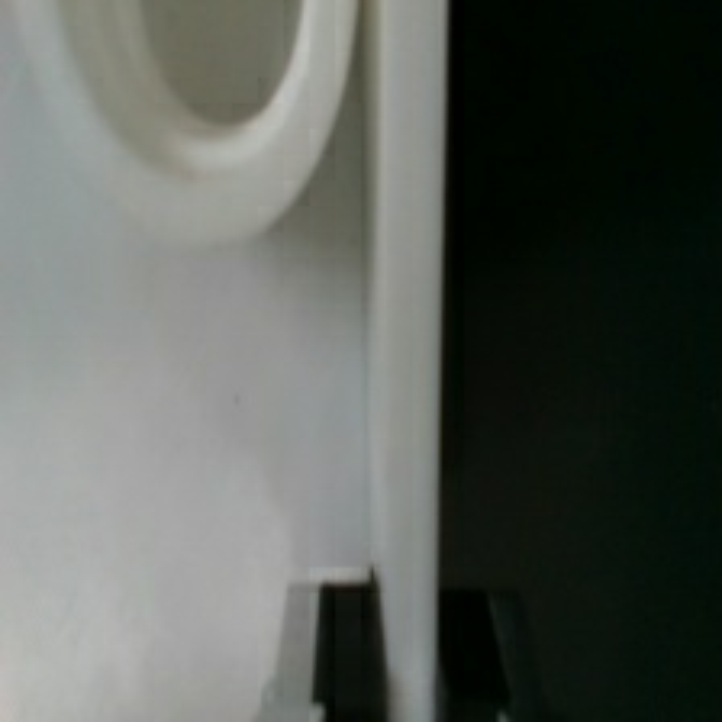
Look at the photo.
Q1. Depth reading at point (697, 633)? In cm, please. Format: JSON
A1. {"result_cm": 11.4}

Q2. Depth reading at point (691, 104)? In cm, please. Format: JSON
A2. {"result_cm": 9.2}

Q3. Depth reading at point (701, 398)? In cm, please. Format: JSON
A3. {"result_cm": 10.3}

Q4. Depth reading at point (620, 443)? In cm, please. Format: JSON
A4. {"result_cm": 10.3}

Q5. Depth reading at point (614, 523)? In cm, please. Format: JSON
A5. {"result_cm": 10.6}

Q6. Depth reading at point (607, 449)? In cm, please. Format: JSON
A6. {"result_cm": 10.3}

